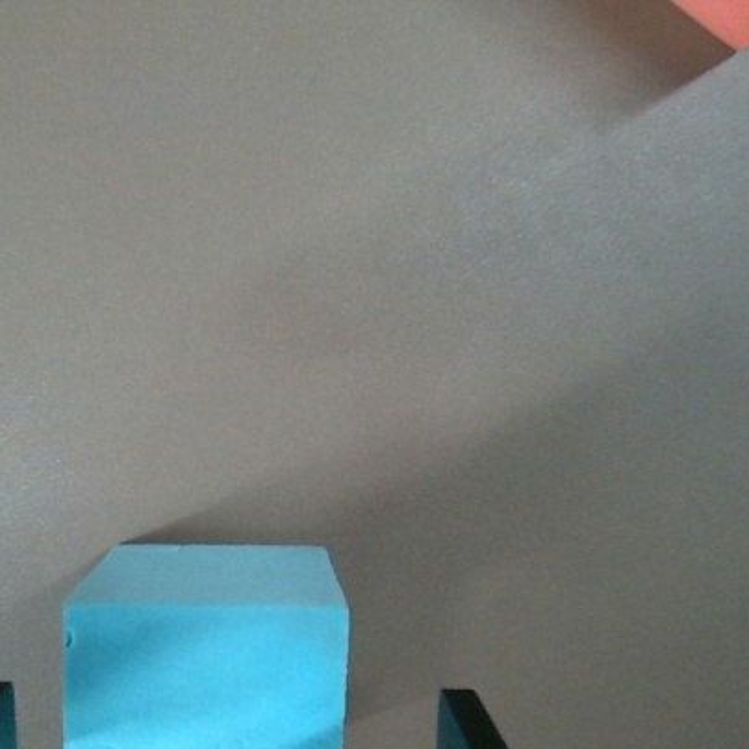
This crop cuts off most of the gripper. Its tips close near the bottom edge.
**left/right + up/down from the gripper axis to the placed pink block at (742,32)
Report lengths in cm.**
The gripper should go 13.6cm to the right and 17.2cm up.

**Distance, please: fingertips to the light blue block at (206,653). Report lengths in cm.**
About 2.4cm.

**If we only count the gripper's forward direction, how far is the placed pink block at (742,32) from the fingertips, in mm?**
Close to 42mm.

